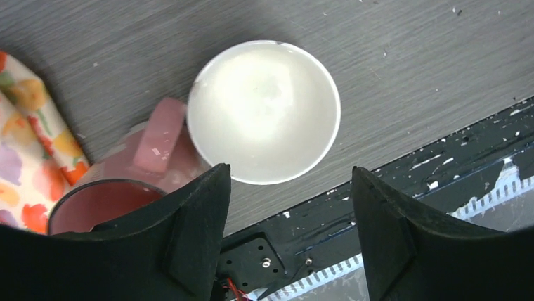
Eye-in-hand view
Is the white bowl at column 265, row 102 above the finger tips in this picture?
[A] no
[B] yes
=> B
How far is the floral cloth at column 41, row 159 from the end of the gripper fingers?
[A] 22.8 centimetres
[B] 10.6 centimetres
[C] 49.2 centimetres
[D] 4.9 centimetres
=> A
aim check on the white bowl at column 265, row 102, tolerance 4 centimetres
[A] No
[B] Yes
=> A
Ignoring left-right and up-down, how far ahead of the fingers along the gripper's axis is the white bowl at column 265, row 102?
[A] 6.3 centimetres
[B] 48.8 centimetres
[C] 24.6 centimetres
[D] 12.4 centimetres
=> D
